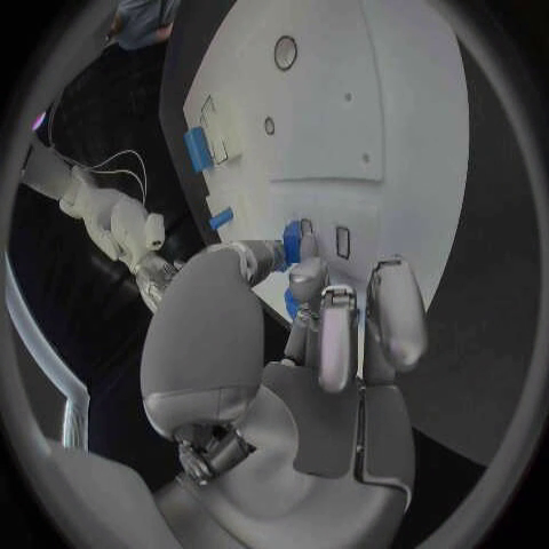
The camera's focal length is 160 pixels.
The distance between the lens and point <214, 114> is 0.14 m.
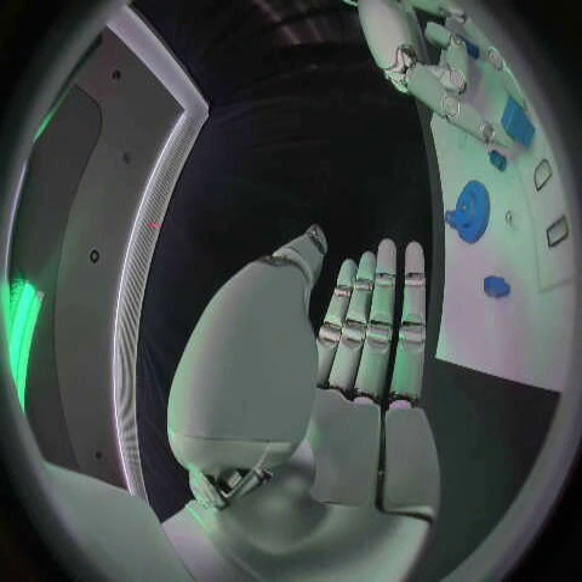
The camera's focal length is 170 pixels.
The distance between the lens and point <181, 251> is 0.81 m.
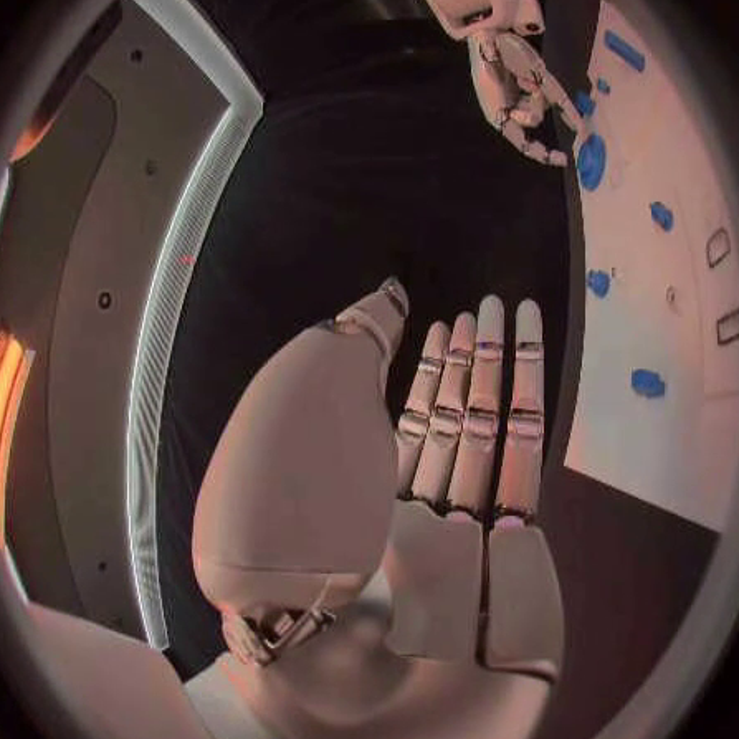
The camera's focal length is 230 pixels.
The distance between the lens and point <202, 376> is 0.79 m.
